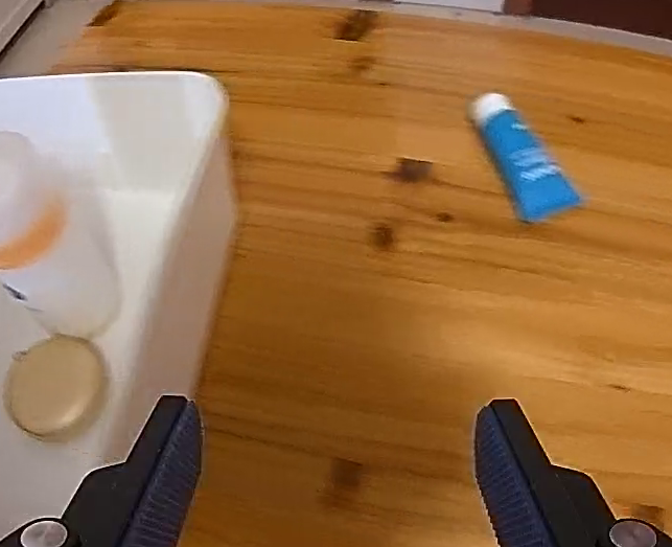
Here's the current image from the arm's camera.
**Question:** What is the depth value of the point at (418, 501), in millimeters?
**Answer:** The camera is 259 millimeters from the point at (418, 501).

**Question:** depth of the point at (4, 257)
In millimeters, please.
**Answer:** 242 millimeters or so.

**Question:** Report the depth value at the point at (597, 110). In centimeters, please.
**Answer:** Maybe 37.8 centimeters.

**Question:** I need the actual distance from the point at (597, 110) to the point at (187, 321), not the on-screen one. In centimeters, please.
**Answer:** My estimate is 28.4 centimeters.

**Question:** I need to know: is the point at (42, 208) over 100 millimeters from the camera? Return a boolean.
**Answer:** True

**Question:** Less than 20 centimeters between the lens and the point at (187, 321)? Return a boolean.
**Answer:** False

